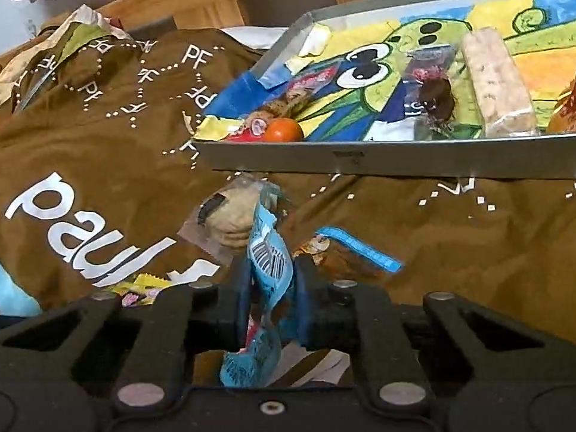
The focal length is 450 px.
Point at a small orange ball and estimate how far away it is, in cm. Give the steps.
Location: (282, 130)
Edges: (265, 130), (302, 130)
Size in pixels = 302 − 265 = 37 px
True size ≈ 2.9 cm
Depth = focal length × true size / size in pixels = 450 × 2.9 / 37 = 35.3 cm
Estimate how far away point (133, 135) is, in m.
0.456
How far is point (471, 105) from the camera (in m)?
0.307
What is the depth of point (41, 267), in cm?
31.9
